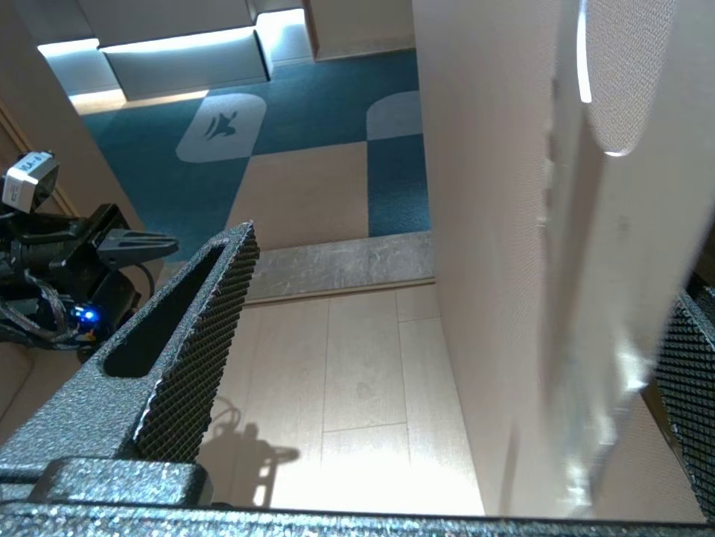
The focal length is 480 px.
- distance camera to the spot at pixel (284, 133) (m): 2.50
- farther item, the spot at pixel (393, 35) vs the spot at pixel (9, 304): spot at pixel (393, 35)
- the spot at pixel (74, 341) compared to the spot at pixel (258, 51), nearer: spot at pixel (74, 341)
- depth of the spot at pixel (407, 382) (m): 1.20
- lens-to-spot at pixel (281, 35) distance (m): 3.19
